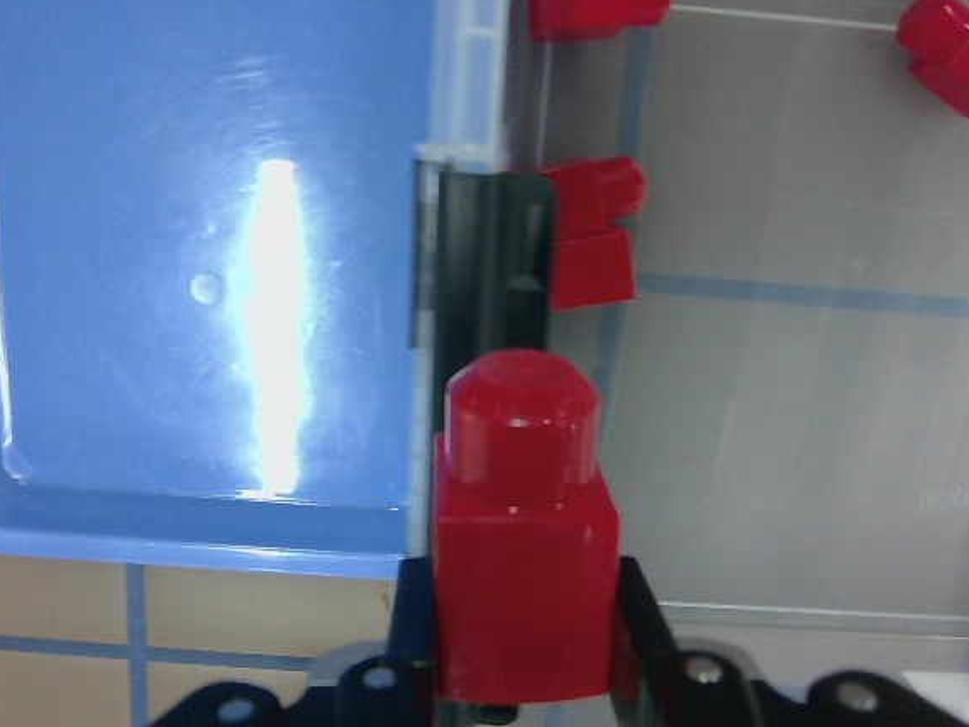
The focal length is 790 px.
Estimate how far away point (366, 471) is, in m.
0.395
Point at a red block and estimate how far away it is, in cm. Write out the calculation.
Location: (526, 531)
Edges: (436, 527), (617, 527)
Size in the image = 617 - 436 = 181 px
Real size ~ 3.0 cm
Depth = focal length * real size / size in the image = 790 * 3.0 / 181 = 13.1 cm
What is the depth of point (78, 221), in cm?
36.2
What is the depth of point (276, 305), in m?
0.373
